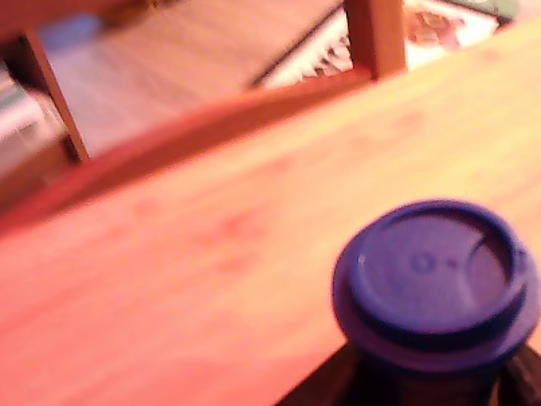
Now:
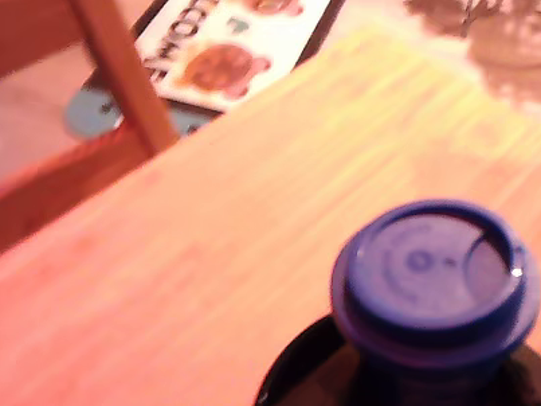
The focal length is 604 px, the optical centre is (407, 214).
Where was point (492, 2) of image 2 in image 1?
out of view
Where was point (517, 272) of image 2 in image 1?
moved
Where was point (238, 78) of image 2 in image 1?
hidden
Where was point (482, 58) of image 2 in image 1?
out of view
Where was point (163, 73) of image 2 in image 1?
hidden
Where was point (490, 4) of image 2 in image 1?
out of view
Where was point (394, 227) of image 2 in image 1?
moved
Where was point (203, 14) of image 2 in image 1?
hidden
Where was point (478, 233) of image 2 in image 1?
moved
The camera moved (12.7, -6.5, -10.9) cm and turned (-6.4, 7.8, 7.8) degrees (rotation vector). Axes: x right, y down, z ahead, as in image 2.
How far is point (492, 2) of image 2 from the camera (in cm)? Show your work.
In image 1: out of view, so can't triangulate
Estimated depth: about 172.9 cm
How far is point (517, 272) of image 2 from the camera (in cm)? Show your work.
In image 1: it moved, so can't triangulate
Estimated depth: about 9.3 cm
